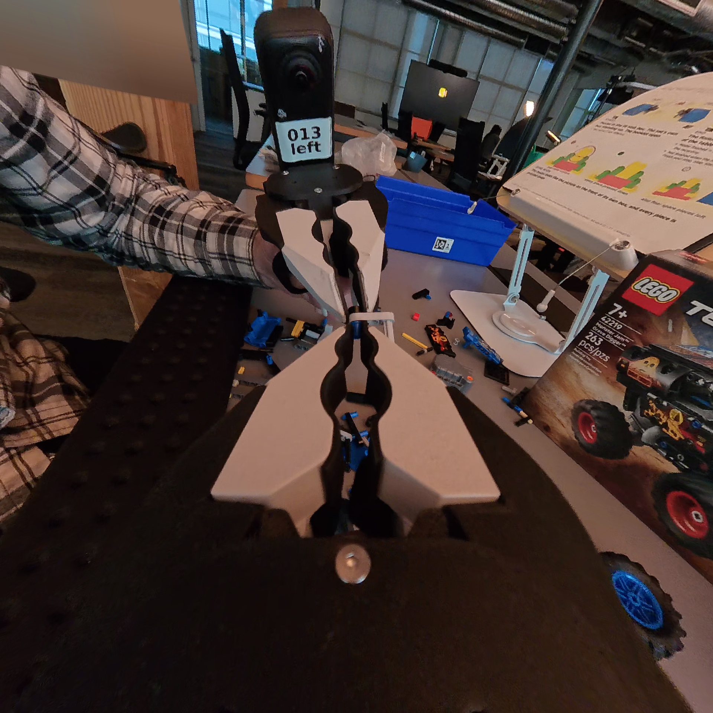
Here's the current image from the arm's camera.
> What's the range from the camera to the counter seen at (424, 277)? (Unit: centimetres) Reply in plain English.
Measured from the camera, the counter seen at (424, 277) is 58.3 centimeters away.
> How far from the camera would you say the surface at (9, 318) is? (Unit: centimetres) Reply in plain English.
The camera depth at the surface at (9, 318) is 27.5 centimeters.
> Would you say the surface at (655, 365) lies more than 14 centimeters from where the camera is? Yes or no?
yes
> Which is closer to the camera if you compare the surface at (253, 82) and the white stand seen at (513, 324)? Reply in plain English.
For the surface at (253, 82) versus the white stand seen at (513, 324), closer to the camera is the white stand seen at (513, 324).
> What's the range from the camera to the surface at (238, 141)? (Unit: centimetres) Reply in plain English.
The image puts the surface at (238, 141) at a depth of 203.5 centimeters.
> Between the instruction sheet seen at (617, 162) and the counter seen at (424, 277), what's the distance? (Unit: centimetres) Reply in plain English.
A string stretched from the instruction sheet seen at (617, 162) to the counter seen at (424, 277) would measure 29.9 centimeters.
